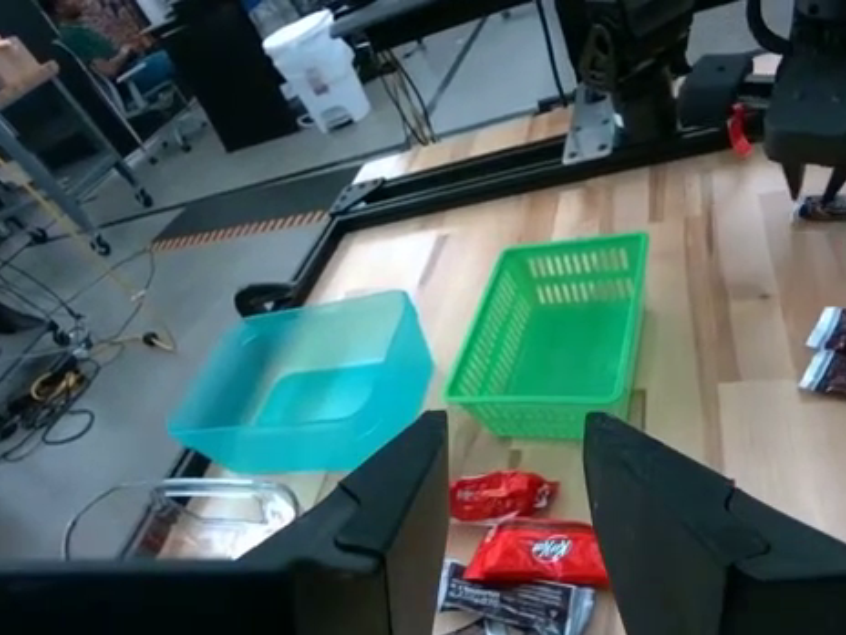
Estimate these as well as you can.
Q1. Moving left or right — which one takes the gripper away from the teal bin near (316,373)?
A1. right

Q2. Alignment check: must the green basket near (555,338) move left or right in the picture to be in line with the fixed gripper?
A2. left

